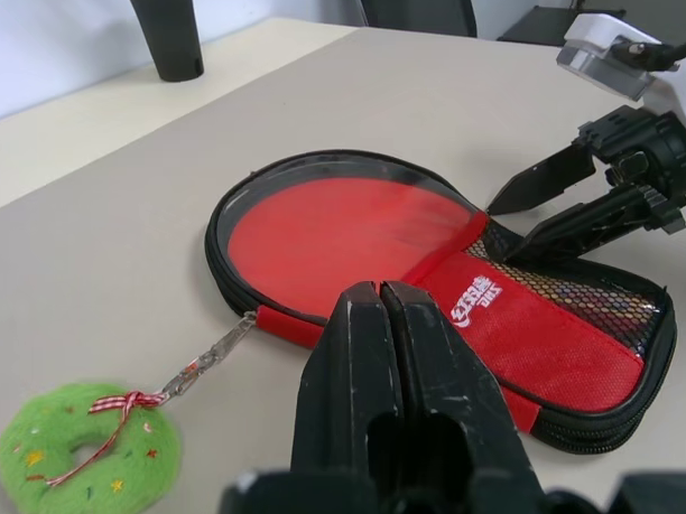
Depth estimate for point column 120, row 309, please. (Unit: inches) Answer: 10.2 inches or so.
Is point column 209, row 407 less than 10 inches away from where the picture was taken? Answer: Yep.
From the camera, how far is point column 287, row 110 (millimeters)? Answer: That's 470 millimeters.
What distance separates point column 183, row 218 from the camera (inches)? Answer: About 12.8 inches.
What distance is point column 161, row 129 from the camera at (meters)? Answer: Approximately 0.452 meters.
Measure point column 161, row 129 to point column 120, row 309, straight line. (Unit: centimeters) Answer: It comes to 25.8 centimeters.
